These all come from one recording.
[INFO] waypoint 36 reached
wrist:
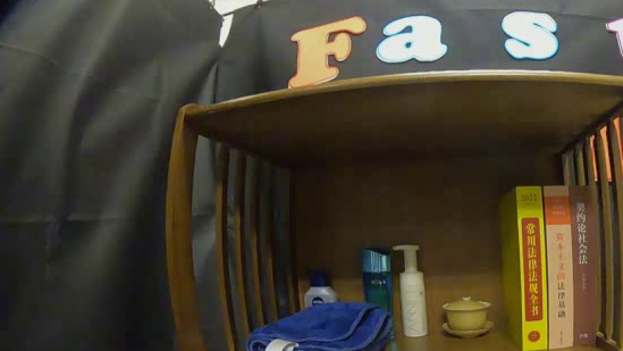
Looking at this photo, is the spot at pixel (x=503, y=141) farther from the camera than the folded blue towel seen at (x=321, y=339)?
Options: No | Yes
Yes
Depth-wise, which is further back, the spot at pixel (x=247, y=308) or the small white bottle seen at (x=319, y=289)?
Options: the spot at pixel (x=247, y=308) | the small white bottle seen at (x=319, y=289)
the small white bottle seen at (x=319, y=289)
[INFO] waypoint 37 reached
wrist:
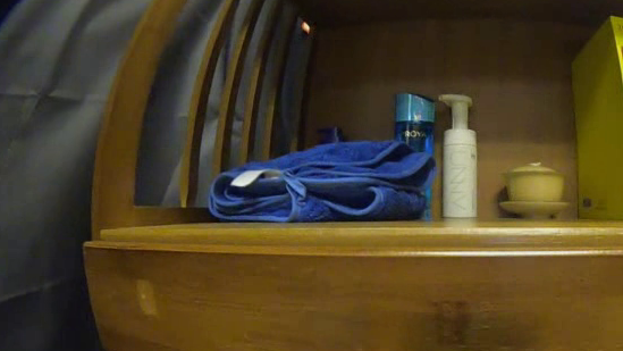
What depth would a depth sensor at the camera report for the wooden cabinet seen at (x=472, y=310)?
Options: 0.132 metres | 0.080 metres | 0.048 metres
0.132 metres
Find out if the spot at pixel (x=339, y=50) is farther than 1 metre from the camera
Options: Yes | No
No
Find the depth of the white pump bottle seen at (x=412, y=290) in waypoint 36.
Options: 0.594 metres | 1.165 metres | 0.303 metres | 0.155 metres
0.594 metres
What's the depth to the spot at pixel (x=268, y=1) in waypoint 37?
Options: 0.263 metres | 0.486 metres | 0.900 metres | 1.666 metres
0.486 metres
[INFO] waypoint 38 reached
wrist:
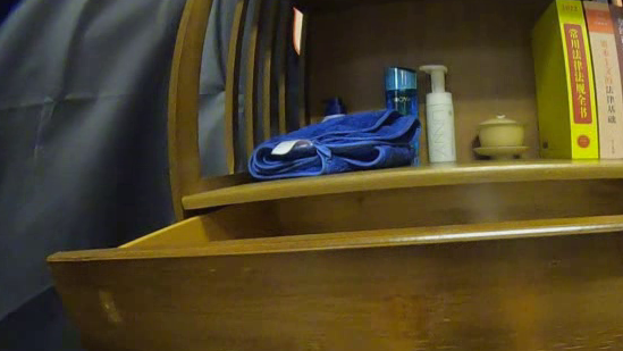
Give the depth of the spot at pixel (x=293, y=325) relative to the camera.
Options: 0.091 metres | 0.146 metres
0.146 metres
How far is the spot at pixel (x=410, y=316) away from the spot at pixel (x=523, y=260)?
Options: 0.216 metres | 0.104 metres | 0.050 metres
0.050 metres
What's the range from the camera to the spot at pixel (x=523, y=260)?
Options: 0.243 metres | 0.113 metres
0.113 metres
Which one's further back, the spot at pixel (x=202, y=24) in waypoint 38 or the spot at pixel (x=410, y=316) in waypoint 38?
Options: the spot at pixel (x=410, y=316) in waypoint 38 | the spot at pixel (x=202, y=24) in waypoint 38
the spot at pixel (x=202, y=24) in waypoint 38
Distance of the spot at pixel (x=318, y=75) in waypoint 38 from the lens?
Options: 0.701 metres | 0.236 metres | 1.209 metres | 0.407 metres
0.701 metres
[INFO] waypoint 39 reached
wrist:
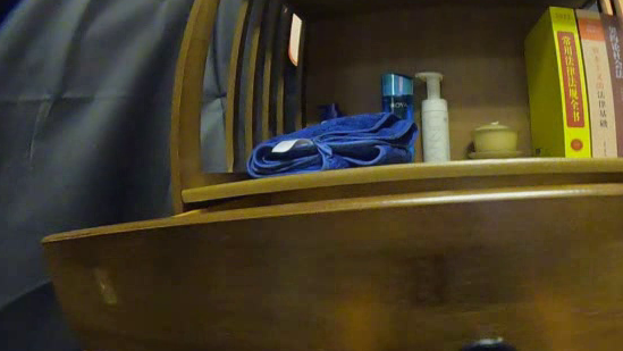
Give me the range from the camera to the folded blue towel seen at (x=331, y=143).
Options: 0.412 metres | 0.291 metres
0.412 metres
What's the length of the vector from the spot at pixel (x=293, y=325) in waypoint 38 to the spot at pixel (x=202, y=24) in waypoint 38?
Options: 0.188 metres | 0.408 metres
0.408 metres
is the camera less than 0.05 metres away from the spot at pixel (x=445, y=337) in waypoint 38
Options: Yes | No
No
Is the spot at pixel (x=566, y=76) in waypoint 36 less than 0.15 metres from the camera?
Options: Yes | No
No
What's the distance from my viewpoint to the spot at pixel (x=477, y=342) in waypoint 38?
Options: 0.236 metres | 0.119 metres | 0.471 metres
0.119 metres
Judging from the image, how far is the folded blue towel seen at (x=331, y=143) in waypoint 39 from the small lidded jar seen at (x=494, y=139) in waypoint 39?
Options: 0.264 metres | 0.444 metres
0.264 metres
